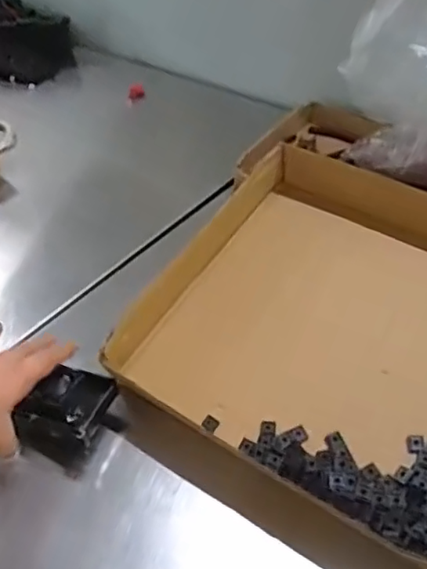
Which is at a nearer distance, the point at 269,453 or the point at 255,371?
the point at 269,453

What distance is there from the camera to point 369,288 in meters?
0.59

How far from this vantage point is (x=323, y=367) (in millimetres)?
540

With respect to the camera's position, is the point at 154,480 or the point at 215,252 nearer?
the point at 154,480

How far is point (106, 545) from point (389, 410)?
0.26 meters

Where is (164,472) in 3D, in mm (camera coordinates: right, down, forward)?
(-42, 161, 495)

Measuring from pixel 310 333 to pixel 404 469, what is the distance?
0.506 feet

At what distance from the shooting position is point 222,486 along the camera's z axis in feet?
1.63

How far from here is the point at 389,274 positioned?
59.6 centimetres

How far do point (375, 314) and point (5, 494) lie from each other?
374mm

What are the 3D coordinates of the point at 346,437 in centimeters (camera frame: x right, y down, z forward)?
(11.3, 13.0, 49.0)

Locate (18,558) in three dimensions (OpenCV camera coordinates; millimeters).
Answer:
(-154, 215, 451)

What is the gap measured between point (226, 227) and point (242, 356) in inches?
5.54

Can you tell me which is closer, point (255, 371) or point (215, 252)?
point (255, 371)

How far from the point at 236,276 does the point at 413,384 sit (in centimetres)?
20.0

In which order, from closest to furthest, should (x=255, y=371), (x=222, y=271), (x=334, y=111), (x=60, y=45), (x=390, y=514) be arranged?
(x=390, y=514) < (x=255, y=371) < (x=222, y=271) < (x=334, y=111) < (x=60, y=45)

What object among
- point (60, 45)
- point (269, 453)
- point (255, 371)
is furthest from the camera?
point (60, 45)

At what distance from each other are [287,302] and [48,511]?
0.29 meters

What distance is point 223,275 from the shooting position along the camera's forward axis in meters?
0.60

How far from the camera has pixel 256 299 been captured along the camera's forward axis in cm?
58.6

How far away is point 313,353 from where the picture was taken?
1.802ft

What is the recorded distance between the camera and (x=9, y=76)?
1.08 meters

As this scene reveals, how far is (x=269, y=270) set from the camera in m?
0.60
